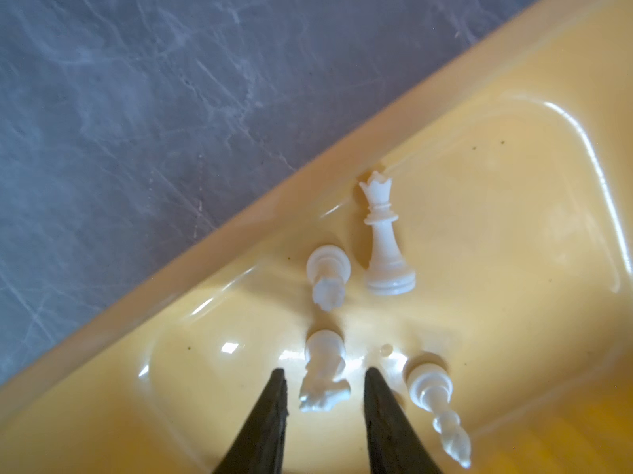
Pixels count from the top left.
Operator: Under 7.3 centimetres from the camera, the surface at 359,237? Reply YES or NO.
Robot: NO.
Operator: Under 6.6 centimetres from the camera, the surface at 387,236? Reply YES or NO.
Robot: NO.
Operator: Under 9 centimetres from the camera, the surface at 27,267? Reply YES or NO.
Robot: NO.
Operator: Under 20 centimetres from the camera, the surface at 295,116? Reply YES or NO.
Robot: YES.
